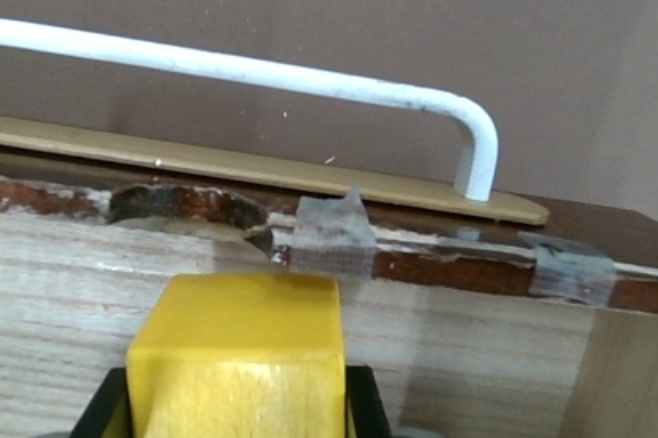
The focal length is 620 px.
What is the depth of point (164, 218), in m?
0.158
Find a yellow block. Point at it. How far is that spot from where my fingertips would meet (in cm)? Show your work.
Where the fingertips would meet: pixel (240, 395), depth ≈ 16.4 cm
Yellow block: pixel (239, 408), depth ≈ 13.8 cm
Forward = object depth − fingertip depth = 13.8 − 16.4 = -2.6 cm
Right of the fingertips ≈ 0.2 cm
Down from the fingertips ≈ -0.7 cm
Distance = √(forward² + right² + down²) = √((-2.6)² + 0.2² + (-0.7)²) = 2.7 cm
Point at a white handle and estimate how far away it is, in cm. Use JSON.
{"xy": [215, 72], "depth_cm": 17.3}
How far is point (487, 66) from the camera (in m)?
0.325
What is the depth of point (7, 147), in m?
0.168
